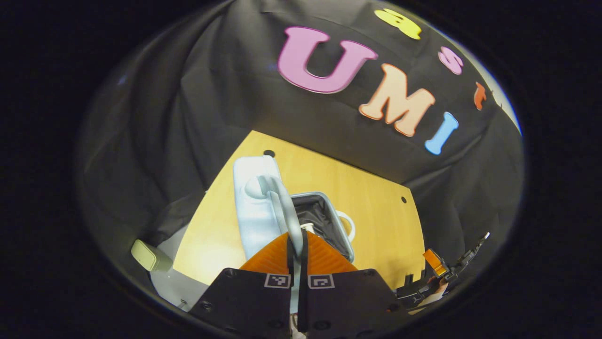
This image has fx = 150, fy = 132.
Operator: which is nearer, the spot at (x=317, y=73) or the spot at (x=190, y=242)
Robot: the spot at (x=190, y=242)
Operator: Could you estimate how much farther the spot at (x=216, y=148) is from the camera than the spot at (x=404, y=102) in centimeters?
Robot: about 37.3 centimetres
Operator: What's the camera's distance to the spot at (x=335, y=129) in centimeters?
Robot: about 65.1 centimetres
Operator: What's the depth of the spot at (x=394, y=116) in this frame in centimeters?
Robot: about 51.4 centimetres
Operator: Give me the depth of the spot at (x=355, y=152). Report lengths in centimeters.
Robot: about 72.8 centimetres
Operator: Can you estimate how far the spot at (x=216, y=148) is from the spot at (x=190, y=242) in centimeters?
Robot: about 69.0 centimetres
